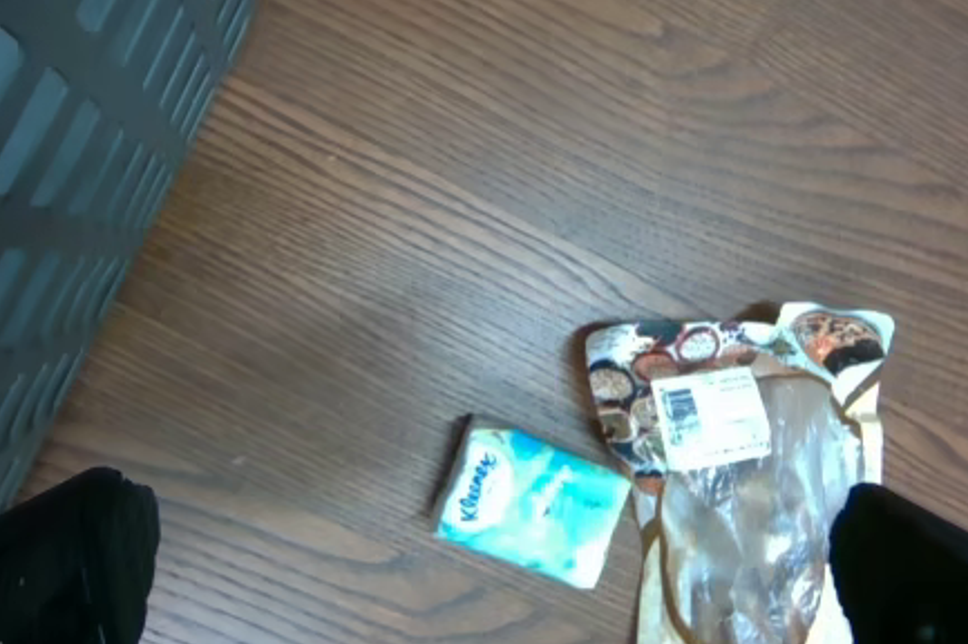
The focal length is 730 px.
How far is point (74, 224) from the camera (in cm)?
21.5
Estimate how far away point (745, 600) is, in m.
0.323
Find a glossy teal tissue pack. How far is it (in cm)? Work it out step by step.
Position in the image: (530, 502)
Edges: (452, 474), (612, 531)
Size in the image = sqrt((612 - 452)^2 + (531 - 474)^2) = 170 px
True size: about 7.5 cm
Distance from the camera = focal length * true size / size in the image = 730 * 7.5 / 170 = 32.2 cm
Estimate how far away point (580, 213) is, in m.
0.352
